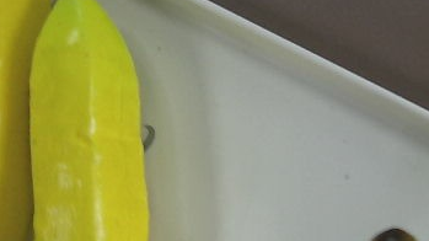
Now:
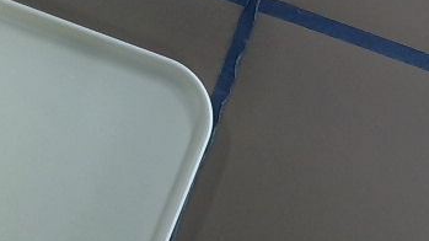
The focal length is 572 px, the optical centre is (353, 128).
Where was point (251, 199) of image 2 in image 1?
out of view
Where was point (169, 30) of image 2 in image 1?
out of view
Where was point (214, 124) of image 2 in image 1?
out of view
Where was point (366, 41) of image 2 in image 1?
out of view
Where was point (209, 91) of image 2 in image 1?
out of view
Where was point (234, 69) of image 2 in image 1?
out of view
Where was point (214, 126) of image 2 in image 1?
out of view
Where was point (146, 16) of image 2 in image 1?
out of view
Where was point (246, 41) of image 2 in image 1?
out of view
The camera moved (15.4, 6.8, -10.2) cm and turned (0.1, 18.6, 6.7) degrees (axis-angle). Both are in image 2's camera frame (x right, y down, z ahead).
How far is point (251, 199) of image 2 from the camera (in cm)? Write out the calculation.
In image 1: out of view, so can't triangulate
Estimated depth ≈ 32.6 cm
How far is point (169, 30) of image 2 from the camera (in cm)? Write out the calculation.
In image 1: out of view, so can't triangulate
Estimated depth ≈ 32.4 cm
